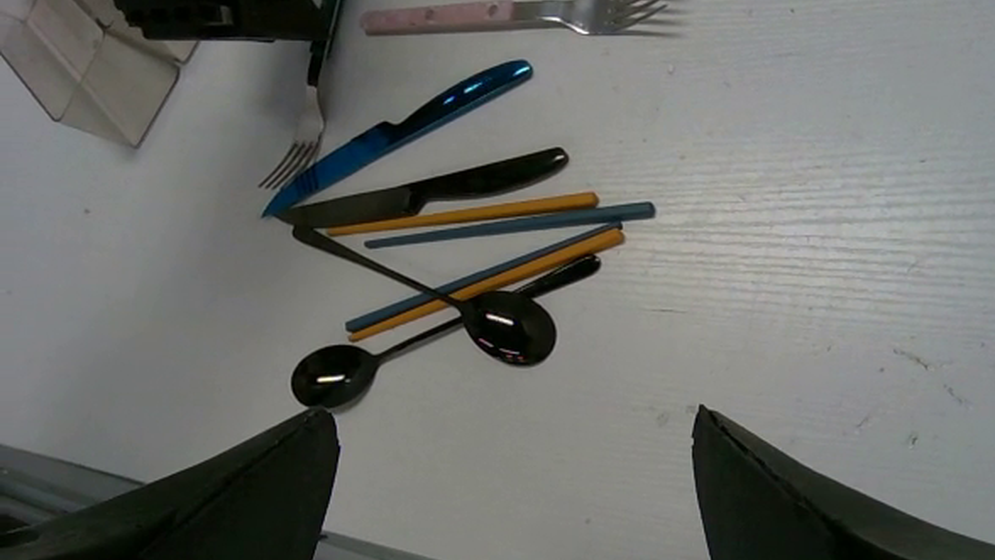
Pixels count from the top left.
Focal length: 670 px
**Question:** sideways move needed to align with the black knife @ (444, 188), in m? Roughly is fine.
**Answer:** left: 0.05m

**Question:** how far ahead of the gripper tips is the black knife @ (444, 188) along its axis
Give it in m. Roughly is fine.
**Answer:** around 0.25m

